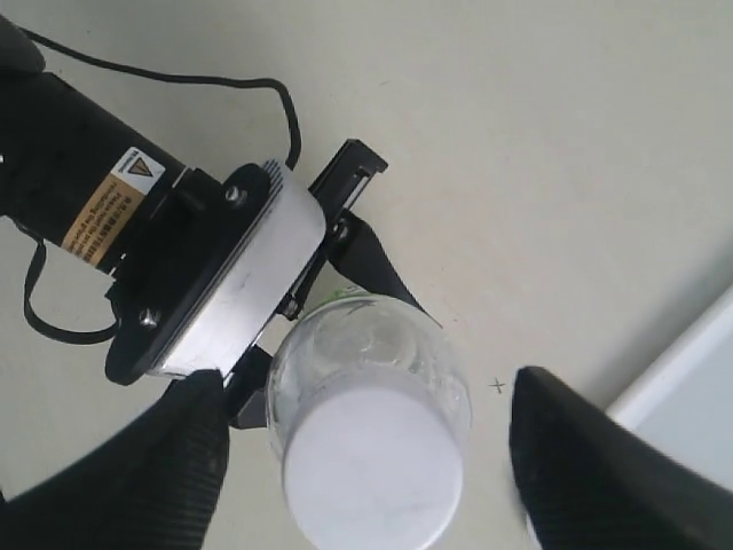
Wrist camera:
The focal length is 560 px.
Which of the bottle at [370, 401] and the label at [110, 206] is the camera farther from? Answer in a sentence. Comparing how far the bottle at [370, 401] and the label at [110, 206] are from the camera, the farther is the label.
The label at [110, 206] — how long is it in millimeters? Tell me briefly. Physically, the label at [110, 206] is about 45 millimetres in length.
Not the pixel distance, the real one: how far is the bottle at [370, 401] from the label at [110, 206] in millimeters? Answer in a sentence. As the crow flies, the bottle at [370, 401] to the label at [110, 206] is 135 millimetres.
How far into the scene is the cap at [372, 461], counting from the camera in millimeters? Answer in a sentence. From the lens, the cap at [372, 461] is about 121 millimetres away.
